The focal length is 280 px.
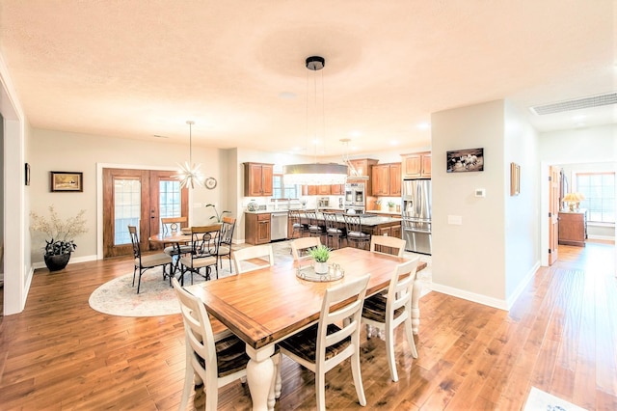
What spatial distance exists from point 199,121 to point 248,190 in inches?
126

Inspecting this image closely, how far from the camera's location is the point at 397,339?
2.84 metres

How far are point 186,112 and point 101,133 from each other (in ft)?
9.35

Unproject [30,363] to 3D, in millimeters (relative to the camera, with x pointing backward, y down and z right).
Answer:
(-2438, 1368, -2414)

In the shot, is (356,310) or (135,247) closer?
(356,310)

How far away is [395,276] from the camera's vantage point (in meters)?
2.16

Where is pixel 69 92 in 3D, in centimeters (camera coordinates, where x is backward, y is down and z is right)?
(-328, -132, -279)

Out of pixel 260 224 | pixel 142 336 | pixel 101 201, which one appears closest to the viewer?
pixel 142 336

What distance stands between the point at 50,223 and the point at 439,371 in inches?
270

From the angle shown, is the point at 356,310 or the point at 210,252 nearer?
the point at 356,310

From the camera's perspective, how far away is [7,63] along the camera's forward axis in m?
2.52

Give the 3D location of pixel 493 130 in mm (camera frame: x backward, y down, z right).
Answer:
(-3555, -946, 2337)

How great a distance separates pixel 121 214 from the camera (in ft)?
20.5

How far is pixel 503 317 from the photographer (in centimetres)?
331

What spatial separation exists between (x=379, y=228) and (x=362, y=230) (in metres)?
0.32

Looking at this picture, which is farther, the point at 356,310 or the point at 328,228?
the point at 328,228

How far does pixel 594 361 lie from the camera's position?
8.11 feet

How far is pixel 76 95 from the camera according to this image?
338cm

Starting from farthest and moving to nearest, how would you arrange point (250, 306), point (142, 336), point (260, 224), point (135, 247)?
point (260, 224) > point (135, 247) > point (142, 336) > point (250, 306)

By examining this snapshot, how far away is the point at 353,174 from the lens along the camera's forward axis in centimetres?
738

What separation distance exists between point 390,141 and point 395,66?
412 cm

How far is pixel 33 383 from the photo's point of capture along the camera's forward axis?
7.18ft

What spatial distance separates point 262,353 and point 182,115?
3831mm
